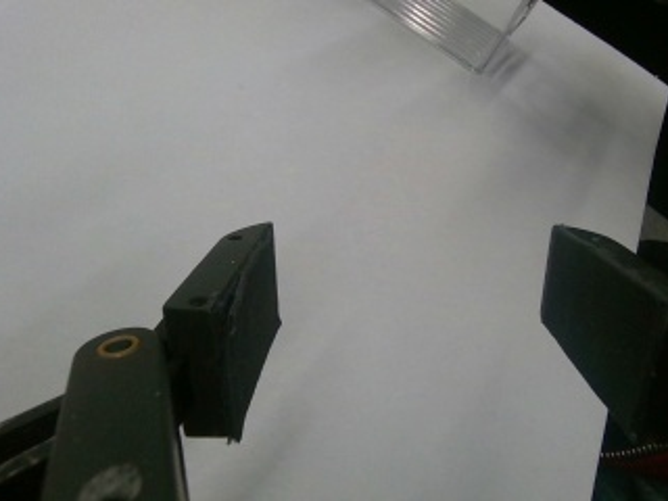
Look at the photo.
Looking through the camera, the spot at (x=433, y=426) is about 7.0 inches away.
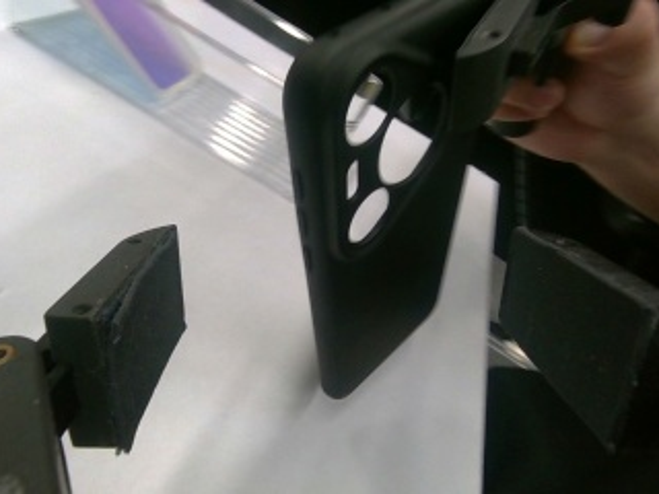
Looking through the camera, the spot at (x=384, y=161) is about 16.6 inches away.
